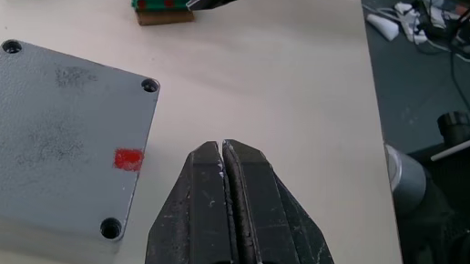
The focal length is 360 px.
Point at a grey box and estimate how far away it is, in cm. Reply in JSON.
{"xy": [33, 169], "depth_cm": 12.7}
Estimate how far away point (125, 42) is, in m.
0.244
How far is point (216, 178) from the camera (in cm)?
7.4
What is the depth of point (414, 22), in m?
1.573
